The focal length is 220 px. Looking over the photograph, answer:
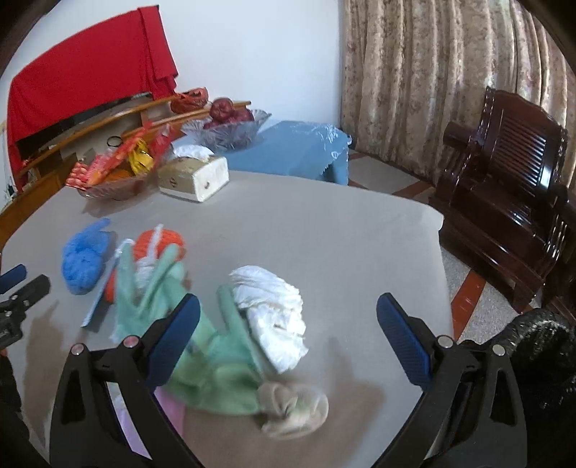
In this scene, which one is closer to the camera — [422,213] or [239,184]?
[422,213]

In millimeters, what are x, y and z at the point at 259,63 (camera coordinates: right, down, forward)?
(-252, -1456, 1429)

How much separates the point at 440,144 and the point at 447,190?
0.833 metres

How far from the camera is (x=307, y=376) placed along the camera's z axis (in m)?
0.146

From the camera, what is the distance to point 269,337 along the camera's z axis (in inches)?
5.58

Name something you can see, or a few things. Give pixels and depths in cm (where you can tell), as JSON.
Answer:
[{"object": "white crumpled paper", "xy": [274, 310], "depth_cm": 15.3}, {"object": "beige wad", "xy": [295, 407], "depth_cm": 10.3}, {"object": "dark wooden armchair", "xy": [504, 187]}, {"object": "black bin", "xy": [540, 346]}, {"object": "green rubber glove", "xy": [202, 324]}]

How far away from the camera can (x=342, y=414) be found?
0.119m

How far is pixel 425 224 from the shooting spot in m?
0.294

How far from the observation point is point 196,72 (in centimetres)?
120.1

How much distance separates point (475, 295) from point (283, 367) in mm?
1041

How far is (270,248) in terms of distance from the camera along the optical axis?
0.261 meters

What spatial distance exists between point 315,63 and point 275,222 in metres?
2.202

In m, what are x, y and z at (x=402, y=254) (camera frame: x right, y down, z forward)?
(0.138, 0.023, 0.246)

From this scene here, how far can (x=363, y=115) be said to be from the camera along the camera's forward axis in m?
1.845

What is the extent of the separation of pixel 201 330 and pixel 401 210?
1.055ft

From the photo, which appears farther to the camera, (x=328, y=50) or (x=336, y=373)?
(x=328, y=50)

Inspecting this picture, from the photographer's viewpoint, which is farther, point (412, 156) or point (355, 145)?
point (355, 145)

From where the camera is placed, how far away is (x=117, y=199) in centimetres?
37.6
